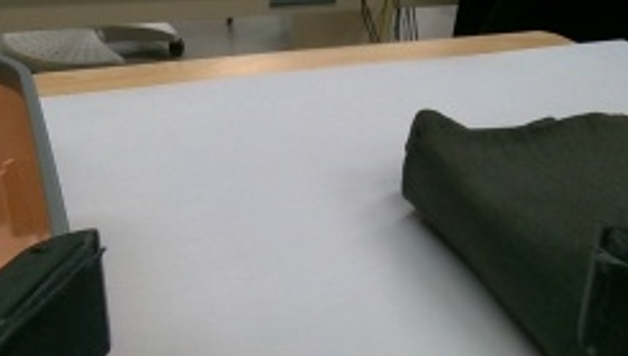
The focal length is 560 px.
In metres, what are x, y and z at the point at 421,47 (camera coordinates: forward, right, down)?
(0.635, 0.118, -0.143)

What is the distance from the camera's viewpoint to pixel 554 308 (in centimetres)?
22.8

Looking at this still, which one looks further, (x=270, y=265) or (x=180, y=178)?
(x=180, y=178)

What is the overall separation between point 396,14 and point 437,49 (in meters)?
1.22

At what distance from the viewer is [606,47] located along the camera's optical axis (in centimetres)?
63.1

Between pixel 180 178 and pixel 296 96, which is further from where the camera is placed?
pixel 296 96

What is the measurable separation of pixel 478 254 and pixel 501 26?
53.95 inches

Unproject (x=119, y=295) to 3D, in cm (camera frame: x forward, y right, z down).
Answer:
(24.3, -8.8, 5.3)

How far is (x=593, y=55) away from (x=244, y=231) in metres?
0.48

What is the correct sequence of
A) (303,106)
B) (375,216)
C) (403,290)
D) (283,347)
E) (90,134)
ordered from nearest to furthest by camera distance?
(283,347), (403,290), (375,216), (90,134), (303,106)

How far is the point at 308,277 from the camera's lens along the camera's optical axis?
26.7 cm

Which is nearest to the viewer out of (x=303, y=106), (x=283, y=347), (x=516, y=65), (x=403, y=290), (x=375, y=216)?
(x=283, y=347)

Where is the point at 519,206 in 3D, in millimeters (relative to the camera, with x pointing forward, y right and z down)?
(269, 97, 14)

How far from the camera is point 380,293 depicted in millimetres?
263

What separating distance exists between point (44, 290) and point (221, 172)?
266mm

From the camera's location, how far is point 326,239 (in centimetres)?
29.4

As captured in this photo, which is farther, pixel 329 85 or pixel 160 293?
pixel 329 85

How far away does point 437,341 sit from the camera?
0.790 ft

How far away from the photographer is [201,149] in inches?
14.16

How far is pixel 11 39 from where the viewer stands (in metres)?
1.80

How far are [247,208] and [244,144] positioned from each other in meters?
0.07

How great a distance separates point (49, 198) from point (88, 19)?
1378 millimetres

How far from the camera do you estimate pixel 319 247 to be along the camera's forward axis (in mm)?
288
